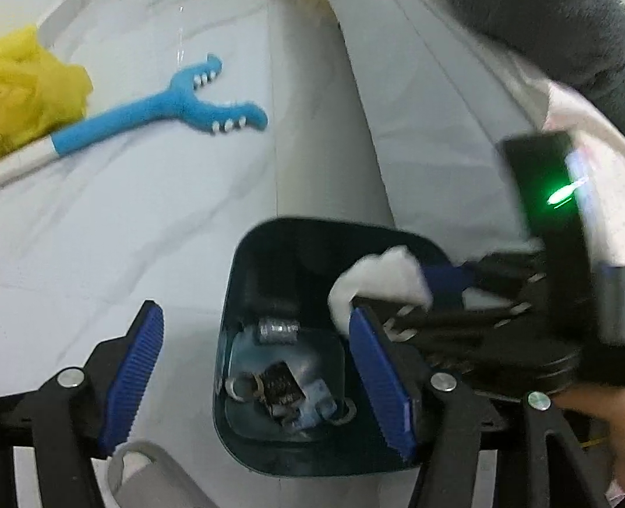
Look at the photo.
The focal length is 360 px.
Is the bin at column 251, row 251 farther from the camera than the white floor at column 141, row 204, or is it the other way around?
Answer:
white floor
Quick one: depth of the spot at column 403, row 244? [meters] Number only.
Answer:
0.354
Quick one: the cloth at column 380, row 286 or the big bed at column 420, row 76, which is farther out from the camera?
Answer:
big bed
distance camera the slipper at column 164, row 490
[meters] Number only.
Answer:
0.367
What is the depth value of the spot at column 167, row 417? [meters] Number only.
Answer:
0.448
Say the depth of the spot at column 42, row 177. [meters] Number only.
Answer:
0.548
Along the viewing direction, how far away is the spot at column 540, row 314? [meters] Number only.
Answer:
0.137
